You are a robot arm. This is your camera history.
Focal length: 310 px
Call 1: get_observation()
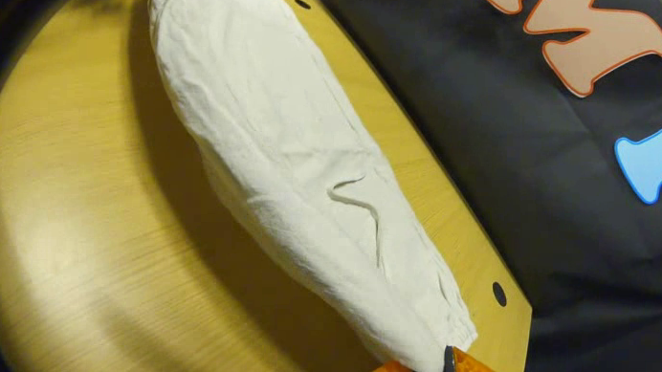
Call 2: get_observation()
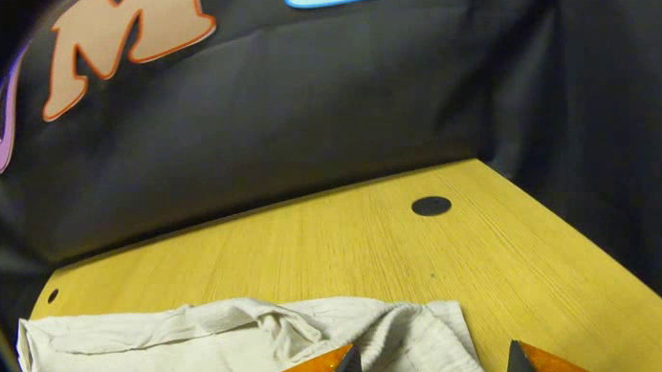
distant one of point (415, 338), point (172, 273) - point (172, 273)
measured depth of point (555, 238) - 275 mm
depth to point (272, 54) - 399 mm
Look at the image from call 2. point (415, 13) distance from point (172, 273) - 568 mm
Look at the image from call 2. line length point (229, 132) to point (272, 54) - 143 mm
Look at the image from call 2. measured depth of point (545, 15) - 421 mm
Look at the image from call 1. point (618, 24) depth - 312 mm
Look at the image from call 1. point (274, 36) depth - 467 mm
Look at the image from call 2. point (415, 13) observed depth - 387 mm
